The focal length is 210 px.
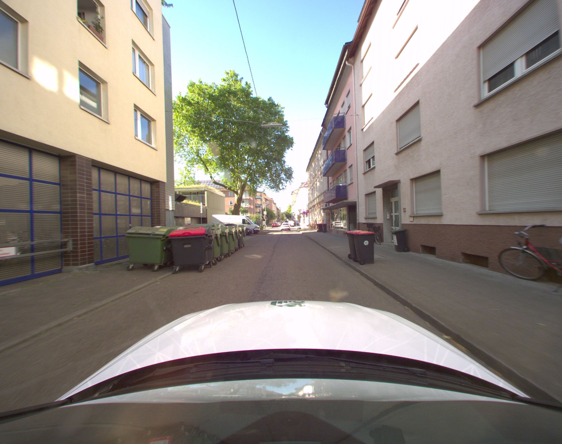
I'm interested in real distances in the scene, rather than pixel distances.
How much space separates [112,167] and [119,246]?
318 centimetres

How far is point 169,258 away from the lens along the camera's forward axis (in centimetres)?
747

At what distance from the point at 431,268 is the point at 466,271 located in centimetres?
72

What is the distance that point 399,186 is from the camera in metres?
9.06

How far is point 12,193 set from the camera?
545 centimetres

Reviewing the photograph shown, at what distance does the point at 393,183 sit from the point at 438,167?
251cm

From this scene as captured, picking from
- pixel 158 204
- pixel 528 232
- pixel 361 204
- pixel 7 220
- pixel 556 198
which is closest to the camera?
pixel 556 198

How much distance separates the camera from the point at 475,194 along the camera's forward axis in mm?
5514

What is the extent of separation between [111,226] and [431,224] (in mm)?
12037

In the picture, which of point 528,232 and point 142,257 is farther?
point 142,257

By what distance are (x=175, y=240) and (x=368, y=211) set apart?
10.7m

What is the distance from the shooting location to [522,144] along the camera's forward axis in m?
4.55

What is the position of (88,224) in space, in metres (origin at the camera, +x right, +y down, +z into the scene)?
(-6.50, 0.13, 6.96)

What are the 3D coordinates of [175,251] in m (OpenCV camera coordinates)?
(-3.57, 1.00, 6.89)

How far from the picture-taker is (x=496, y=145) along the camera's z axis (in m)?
4.91

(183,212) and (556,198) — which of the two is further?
(183,212)

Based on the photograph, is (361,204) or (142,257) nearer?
(142,257)

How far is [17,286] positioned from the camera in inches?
205

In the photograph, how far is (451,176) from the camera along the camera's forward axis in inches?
247

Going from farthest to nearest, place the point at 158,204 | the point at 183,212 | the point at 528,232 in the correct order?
1. the point at 183,212
2. the point at 158,204
3. the point at 528,232

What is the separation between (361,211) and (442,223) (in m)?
7.03

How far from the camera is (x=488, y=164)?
17.4 ft

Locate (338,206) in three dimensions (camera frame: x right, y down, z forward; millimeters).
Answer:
(5014, -1260, 19470)
